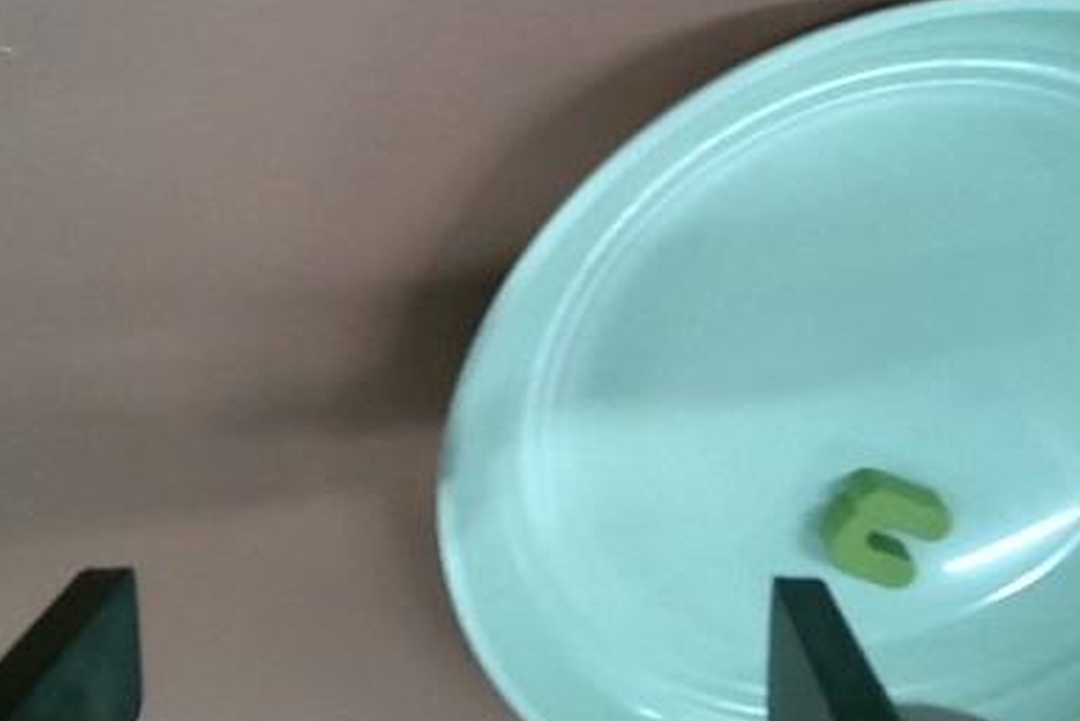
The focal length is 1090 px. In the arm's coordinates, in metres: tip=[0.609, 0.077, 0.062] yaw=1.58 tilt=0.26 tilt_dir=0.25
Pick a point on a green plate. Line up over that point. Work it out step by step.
Green plate: at (949, 399)
Where the gripper would land: (459, 448)
Gap right in the image ≈ 0.104 m
Gap up in the image ≈ -0.007 m (as if seen from straight overhead; perspective puts the point's pixel above the landing spot)
Image right, in the arm's axes = (cos(yaw), sin(yaw)) = (cos(1.58), sin(1.58)) = (-0.009, 1.000)
Image up, in the arm's axes = (-sin(yaw), cos(yaw)) = (-1.000, -0.009)
Move = gap right · image right + gap up · image up = 0.104 · (-0.009, 1.000) + (-0.007) · (-1.000, -0.009) = (0.006, 0.104) m
Target = tip + move = (0.609, 0.077) + (0.006, 0.104) = (0.615, 0.181) m
Distance to move = √(0.006² + 0.104²) = 0.104 m
Lined up to begin with (within 0.02 m)? 0.104 ≥ 0.02, so no
